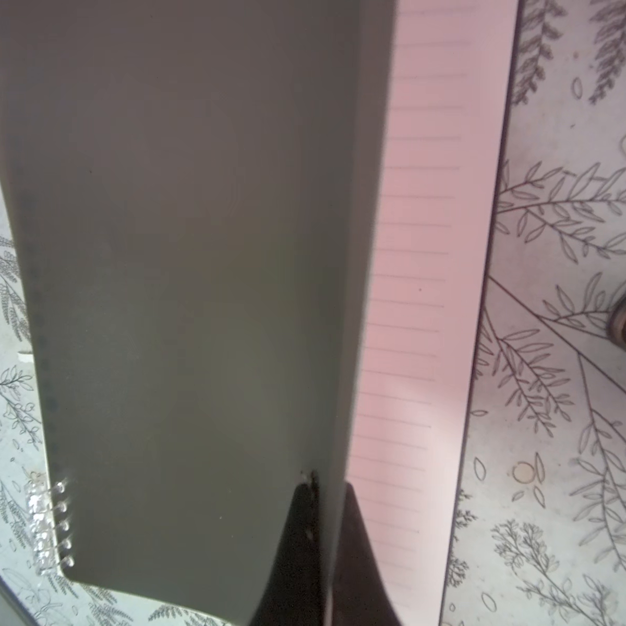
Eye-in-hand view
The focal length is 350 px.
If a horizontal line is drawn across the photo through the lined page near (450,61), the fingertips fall below it.
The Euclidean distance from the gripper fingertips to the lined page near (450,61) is 12.0cm.
